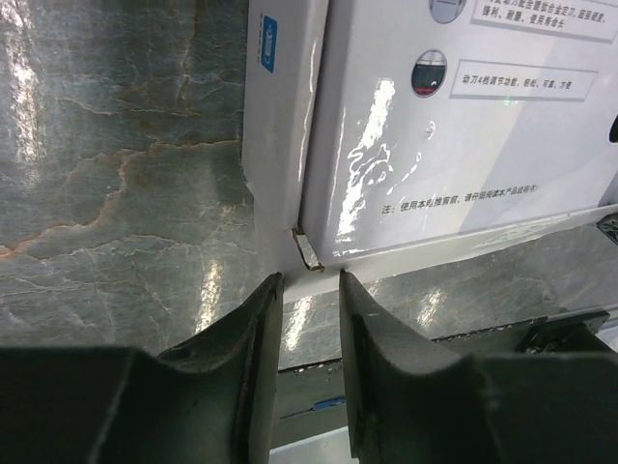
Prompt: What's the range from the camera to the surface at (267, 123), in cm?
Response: 13.8 centimetres.

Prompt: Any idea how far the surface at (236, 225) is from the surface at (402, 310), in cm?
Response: 18.4 centimetres.

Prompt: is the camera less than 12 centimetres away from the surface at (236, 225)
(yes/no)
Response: No.

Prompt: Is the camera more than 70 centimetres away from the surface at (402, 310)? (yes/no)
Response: No.

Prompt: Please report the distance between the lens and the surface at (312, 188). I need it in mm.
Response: 128 millimetres.

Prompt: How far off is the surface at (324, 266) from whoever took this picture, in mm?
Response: 141 millimetres.

